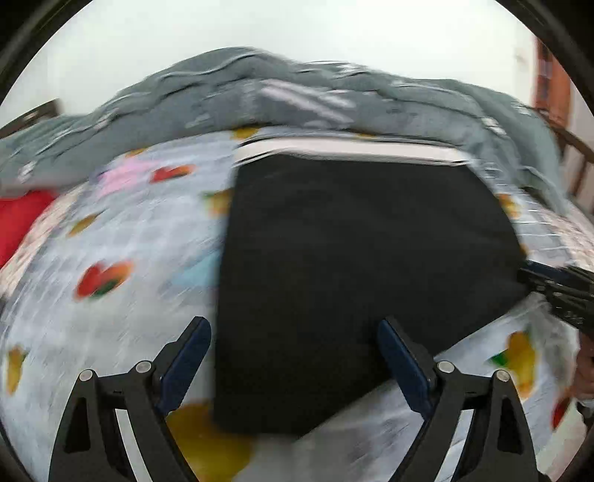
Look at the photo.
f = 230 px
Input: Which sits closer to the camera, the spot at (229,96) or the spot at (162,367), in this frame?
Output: spot at (162,367)
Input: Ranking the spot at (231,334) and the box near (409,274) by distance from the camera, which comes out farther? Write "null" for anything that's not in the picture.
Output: null
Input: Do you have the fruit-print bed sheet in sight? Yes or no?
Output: yes
